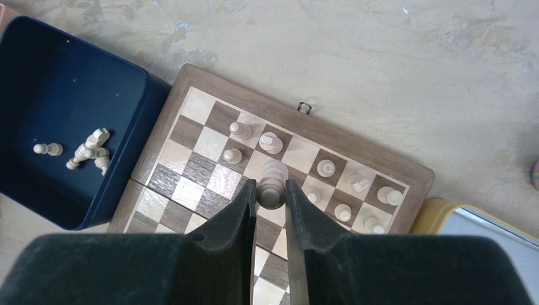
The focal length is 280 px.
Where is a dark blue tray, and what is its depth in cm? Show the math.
Position in the image: (75, 91)
Opposite edges: (21, 203), (94, 46)
Span in the image = sqrt((94 - 21)^2 + (203 - 46)^2) = 173 px
Physical span: about 20.3 cm
Distance from the camera = focal length * physical span / span in the image = 280 * 20.3 / 173 = 32.9 cm
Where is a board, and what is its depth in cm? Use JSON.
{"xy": [185, 183], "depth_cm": 29.8}
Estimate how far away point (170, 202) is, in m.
0.300
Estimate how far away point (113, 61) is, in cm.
34.2
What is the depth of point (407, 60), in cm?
29.9
